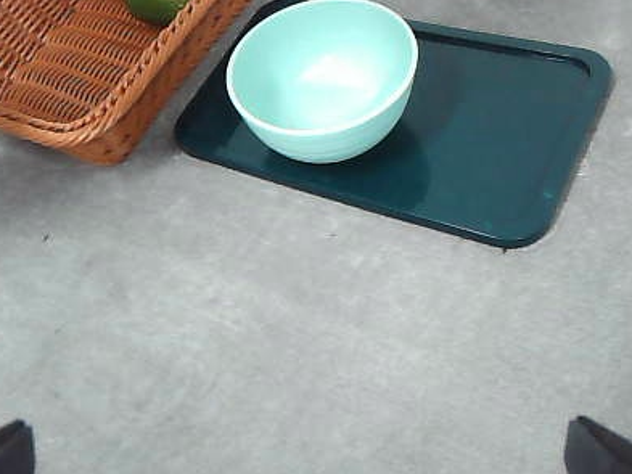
If I want the jaws centered on the bowl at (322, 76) vertically in the wrist view, how far up or down do I go?
up by 14mm
Approach-axis distance from fingertips to the bowl, please.
413mm
The bowl is on the left or the right of the end effector?
right
